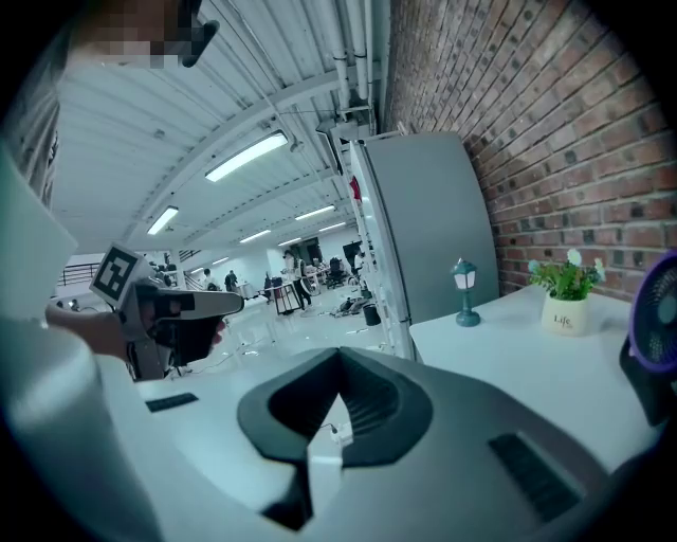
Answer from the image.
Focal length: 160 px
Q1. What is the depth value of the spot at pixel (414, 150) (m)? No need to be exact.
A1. 0.57

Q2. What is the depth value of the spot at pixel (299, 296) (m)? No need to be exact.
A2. 3.74

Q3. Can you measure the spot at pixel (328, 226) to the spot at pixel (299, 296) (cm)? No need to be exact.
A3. 186

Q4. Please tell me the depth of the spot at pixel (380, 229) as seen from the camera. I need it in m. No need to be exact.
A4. 0.62

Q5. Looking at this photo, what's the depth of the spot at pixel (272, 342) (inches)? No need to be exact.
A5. 93

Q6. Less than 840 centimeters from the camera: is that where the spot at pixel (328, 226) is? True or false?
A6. True

